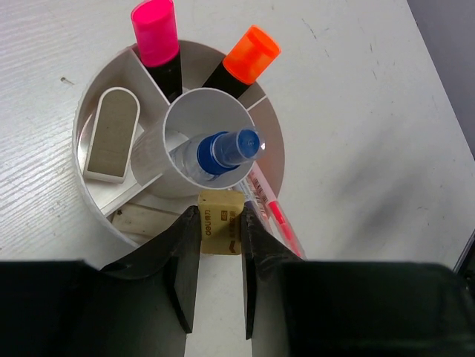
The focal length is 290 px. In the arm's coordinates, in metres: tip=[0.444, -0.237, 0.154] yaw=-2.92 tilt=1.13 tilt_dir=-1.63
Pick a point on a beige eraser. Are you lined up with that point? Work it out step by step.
Beige eraser: at (220, 222)
Going straight down, the gripper lands at: (221, 214)
Offset right in the picture ≈ -0.004 m
Offset up in the picture ≈ -0.004 m
Picture right, in the arm's axes = (cos(yaw), sin(yaw)) = (cos(-2.92), sin(-2.92)) = (-0.976, -0.220)
Picture up, in the arm's axes = (-sin(yaw), cos(yaw)) = (0.220, -0.976)
Move = offset right × picture right + offset up × picture up = -0.004 × (-0.976, -0.220) + (-0.004) × (0.220, -0.976) = (0.003, 0.005) m
Goal = tip + move = (0.444, -0.237) + (0.003, 0.005) = (0.447, -0.232) m
Length of the move = √(0.003² + 0.005²) = 0.006 m
Lined up (within 0.02 m)? 0.006 < 0.02, so yes
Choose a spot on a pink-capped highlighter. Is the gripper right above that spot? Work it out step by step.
Pink-capped highlighter: at (156, 33)
Going straight down, the gripper lands at: (221, 214)
Offset right in the picture ≈ -0.034 m
Offset up in the picture ≈ 0.100 m
Picture right, in the arm's axes = (cos(yaw), sin(yaw)) = (cos(-2.92), sin(-2.92)) = (-0.976, -0.220)
Picture up, in the arm's axes = (-sin(yaw), cos(yaw)) = (0.220, -0.976)
Move = offset right × picture right + offset up × picture up = -0.034 × (-0.976, -0.220) + 0.100 × (0.220, -0.976) = (0.055, -0.090) m
Goal = tip + move = (0.444, -0.237) + (0.055, -0.090) = (0.499, -0.327) m
Length of the move = √(0.055² + (-0.090)²) = 0.105 m
Lined up (within 0.02 m)? 0.105 ≥ 0.02, so no
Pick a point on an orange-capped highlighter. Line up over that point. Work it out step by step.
Orange-capped highlighter: at (249, 58)
Going straight down, the gripper lands at: (221, 214)
Offset right in the picture ≈ 0.029 m
Offset up in the picture ≈ 0.104 m
Picture right, in the arm's axes = (cos(yaw), sin(yaw)) = (cos(-2.92), sin(-2.92)) = (-0.976, -0.220)
Picture up, in the arm's axes = (-sin(yaw), cos(yaw)) = (0.220, -0.976)
Move = offset right × picture right + offset up × picture up = 0.029 × (-0.976, -0.220) + 0.104 × (0.220, -0.976) = (-0.005, -0.108) m
Goal = tip + move = (0.444, -0.237) + (-0.005, -0.108) = (0.439, -0.345) m
Length of the move = √((-0.005)² + (-0.108)²) = 0.108 m
Lined up before the move (within 0.02 m)? 0.108 ≥ 0.02, so no
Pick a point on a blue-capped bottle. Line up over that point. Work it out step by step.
Blue-capped bottle: at (223, 150)
Going straight down, the gripper lands at: (221, 214)
Offset right in the picture ≈ -0.002 m
Offset up in the picture ≈ 0.031 m
Picture right, in the arm's axes = (cos(yaw), sin(yaw)) = (cos(-2.92), sin(-2.92)) = (-0.976, -0.220)
Picture up, in the arm's axes = (-sin(yaw), cos(yaw)) = (0.220, -0.976)
Move = offset right × picture right + offset up × picture up = -0.002 × (-0.976, -0.220) + 0.031 × (0.220, -0.976) = (0.009, -0.030) m
Goal = tip + move = (0.444, -0.237) + (0.009, -0.030) = (0.453, -0.267) m
Length of the move = √(0.009² + (-0.030)²) = 0.031 m
Lined up before the move (within 0.02 m)? 0.031 ≥ 0.02, so no
